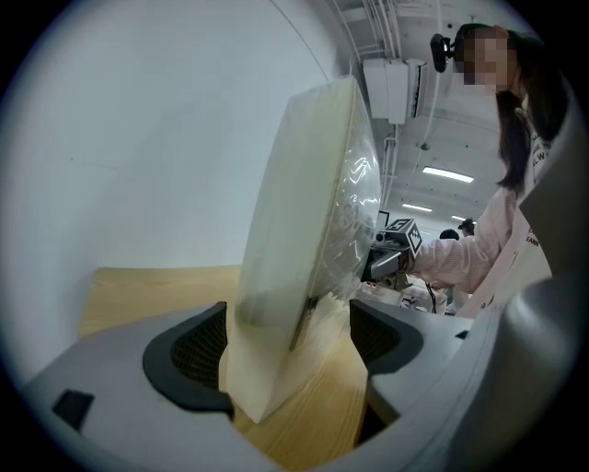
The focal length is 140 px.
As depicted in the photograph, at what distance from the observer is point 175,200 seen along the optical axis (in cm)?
31.2

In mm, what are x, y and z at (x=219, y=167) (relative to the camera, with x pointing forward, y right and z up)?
(392, -242, 222)

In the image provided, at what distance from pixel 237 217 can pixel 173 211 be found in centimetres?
22.9

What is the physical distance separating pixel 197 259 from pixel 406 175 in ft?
18.05

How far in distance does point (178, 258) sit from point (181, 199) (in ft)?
0.59

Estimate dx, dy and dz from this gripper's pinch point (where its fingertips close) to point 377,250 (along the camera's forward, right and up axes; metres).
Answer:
(0.182, 0.186, 0.019)

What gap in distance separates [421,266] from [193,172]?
0.65 m

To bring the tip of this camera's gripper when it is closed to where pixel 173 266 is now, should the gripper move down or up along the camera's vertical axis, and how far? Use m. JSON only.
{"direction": "down", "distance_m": 0.043}

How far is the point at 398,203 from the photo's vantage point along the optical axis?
14.963 feet

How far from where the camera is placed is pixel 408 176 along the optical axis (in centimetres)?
359.0

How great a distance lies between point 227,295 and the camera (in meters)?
0.36

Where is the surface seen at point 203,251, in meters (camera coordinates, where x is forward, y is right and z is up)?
(0.423, -0.307, -0.053)

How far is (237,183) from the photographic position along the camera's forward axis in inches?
18.41

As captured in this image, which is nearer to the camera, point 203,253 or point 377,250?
point 377,250

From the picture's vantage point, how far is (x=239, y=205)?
0.50 metres

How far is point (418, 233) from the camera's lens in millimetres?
258

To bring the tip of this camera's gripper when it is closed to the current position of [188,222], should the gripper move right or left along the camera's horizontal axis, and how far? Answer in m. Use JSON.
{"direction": "left", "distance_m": 0.327}

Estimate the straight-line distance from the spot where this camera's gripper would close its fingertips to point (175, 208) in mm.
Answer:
420

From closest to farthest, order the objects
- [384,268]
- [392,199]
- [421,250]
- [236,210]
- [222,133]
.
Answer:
[384,268] < [421,250] < [222,133] < [236,210] < [392,199]

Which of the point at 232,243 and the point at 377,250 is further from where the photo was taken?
the point at 232,243

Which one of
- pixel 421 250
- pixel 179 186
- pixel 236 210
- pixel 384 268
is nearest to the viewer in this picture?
pixel 384 268

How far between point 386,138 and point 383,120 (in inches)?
21.31

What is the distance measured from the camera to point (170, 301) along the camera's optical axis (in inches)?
9.09

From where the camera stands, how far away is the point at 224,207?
1.476ft

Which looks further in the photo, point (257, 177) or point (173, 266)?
point (257, 177)

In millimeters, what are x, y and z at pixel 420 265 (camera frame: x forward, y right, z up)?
(255, 294, -69)

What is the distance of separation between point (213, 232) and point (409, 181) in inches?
223.39
